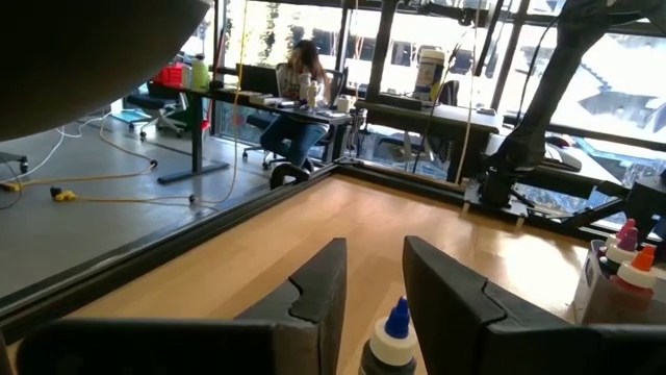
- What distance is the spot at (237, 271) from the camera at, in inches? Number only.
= 15.1
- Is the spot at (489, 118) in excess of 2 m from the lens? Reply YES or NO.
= NO
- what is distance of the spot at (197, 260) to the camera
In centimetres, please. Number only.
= 39.0
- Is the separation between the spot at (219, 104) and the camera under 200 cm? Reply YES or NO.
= NO
